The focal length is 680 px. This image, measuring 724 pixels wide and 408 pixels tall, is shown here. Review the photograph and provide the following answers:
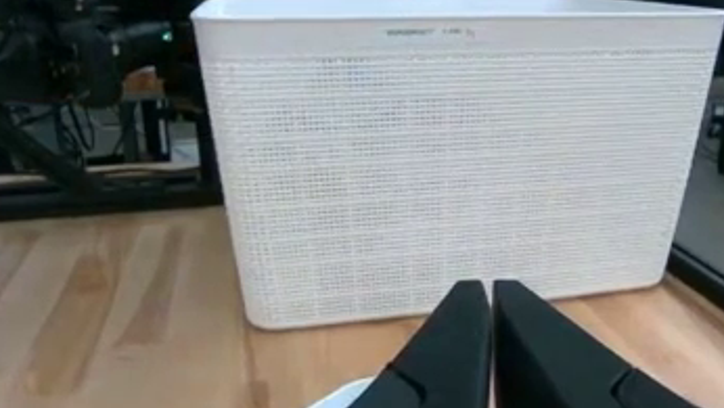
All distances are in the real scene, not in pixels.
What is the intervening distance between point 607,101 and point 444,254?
6.13 inches

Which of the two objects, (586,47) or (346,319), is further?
(346,319)

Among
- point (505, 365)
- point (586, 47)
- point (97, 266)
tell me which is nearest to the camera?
point (505, 365)

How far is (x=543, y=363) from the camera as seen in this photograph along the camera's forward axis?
78 mm

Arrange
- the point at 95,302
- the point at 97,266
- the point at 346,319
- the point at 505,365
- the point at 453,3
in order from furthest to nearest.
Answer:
the point at 453,3 > the point at 97,266 > the point at 95,302 > the point at 346,319 > the point at 505,365

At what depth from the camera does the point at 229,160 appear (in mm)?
439

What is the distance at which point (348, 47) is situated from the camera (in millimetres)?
416

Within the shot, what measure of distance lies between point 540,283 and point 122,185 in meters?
0.470

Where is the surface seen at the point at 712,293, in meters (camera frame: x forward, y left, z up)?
(0.504, -0.273, -0.070)

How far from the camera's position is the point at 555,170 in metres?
0.472

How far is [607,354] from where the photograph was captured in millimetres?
76

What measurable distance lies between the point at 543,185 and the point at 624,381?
1.375ft

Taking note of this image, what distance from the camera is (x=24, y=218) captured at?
738 millimetres

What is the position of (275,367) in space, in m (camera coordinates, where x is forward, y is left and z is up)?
(0.452, 0.055, -0.106)

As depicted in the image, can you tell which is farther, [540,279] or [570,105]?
[540,279]

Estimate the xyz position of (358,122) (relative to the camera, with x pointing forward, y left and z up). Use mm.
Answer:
(436, 1, 52)

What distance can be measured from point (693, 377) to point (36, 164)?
0.639 metres

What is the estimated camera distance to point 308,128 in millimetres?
433

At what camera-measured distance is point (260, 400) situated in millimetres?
418

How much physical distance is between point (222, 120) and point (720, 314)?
0.381 meters

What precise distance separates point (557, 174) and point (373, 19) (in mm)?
170

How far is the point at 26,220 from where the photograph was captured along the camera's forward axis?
73.3cm

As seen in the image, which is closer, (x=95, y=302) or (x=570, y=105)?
(x=570, y=105)
